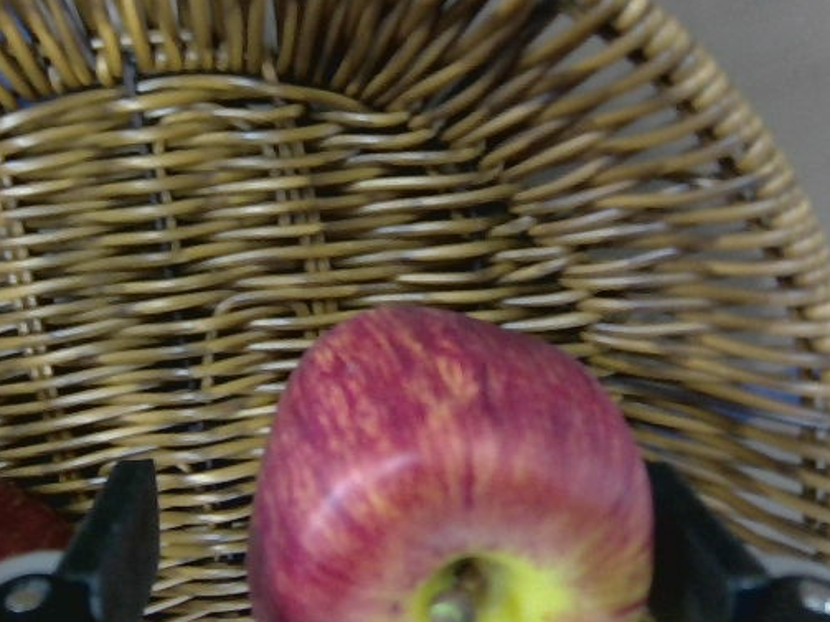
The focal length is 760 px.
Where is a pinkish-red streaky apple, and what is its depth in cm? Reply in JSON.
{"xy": [456, 477], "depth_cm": 11.3}
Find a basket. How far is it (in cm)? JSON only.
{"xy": [139, 106], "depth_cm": 16.9}
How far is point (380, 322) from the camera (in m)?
0.13
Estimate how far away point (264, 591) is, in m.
0.12
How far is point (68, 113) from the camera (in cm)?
16.9
